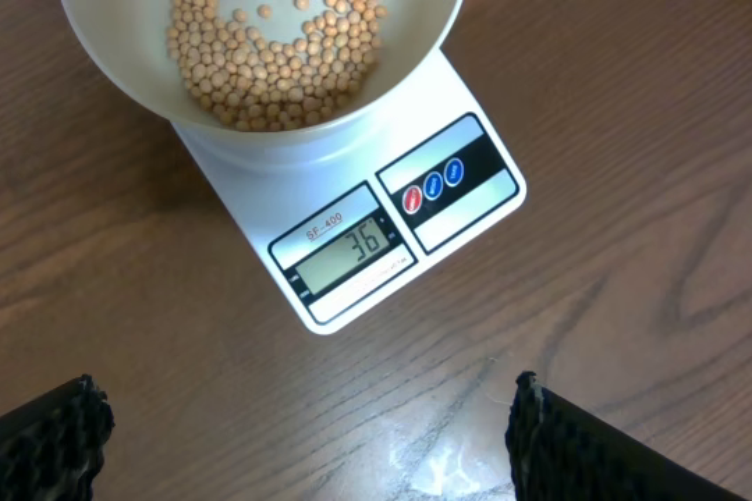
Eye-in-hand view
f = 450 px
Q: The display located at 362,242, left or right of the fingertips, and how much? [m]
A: 0.029 metres right
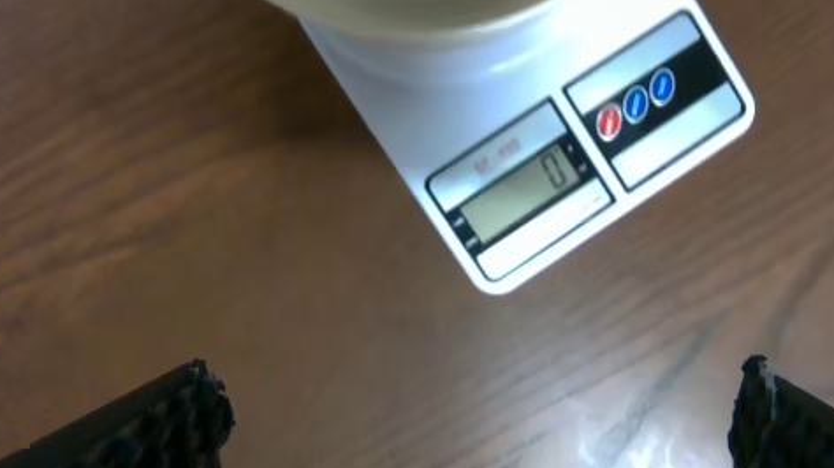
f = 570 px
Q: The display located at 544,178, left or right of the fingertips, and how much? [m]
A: 0.027 metres right
